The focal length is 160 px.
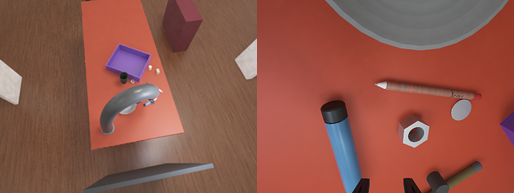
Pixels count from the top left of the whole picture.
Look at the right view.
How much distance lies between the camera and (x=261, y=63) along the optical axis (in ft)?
0.37

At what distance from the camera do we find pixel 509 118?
199 mm

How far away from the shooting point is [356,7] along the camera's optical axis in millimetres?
100

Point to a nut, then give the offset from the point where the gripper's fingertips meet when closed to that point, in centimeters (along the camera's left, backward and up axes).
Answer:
(415, 135), offset (-3.0, -5.8, 1.6)

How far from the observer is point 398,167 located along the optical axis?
0.18 metres

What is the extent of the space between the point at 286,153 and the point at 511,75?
9.34 inches

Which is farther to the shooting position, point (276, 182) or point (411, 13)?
point (276, 182)

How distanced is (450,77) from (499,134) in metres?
0.12

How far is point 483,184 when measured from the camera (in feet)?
0.79

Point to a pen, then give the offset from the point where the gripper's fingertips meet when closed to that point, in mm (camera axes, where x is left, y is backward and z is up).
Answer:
(428,90), offset (-39, -41, 61)

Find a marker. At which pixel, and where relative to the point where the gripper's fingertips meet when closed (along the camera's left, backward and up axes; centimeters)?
(342, 143), offset (3.5, -2.3, 1.9)

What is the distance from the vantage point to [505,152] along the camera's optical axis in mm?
227

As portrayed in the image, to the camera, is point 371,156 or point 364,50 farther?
point 371,156

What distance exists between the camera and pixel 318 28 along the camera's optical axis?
115 mm

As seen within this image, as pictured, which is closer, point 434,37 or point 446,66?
point 434,37

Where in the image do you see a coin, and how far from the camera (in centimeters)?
(461, 109), 17.5 centimeters

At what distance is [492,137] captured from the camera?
208 millimetres

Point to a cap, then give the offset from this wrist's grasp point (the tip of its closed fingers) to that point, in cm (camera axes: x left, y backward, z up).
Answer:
(437, 183), offset (-5.8, -7.8, -4.3)

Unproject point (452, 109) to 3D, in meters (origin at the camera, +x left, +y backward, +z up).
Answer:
(-0.071, -0.172, -0.014)

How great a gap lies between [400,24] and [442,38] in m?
0.03

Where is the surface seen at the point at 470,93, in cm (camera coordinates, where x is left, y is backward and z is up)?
(-8.6, -16.6, 0.3)

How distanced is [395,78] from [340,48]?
0.05m
